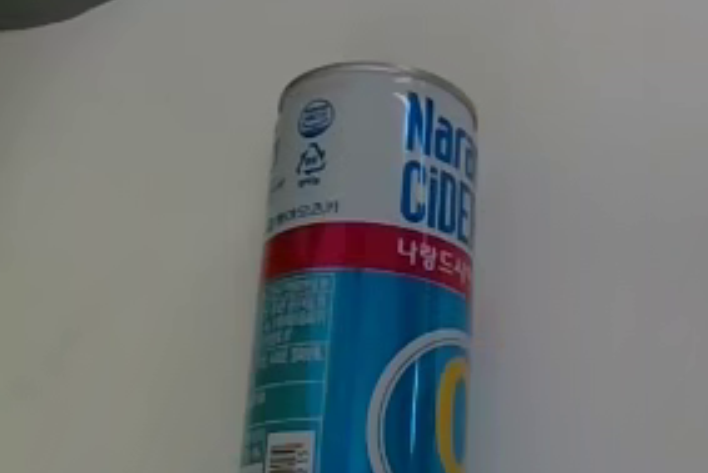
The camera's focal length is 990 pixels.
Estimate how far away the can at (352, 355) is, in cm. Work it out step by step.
Physical span ≈ 4.9 cm
Opposite edges: (254, 345), (468, 368)
Span in pixels = √((468 - 254)² + (368 - 345)²) = 215 px
Distance = focal length × physical span / span in pixels = 990 × 4.9 / 215 = 22.6 cm
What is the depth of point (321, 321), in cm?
21.6
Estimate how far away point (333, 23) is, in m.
0.30
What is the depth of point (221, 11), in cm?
31.4
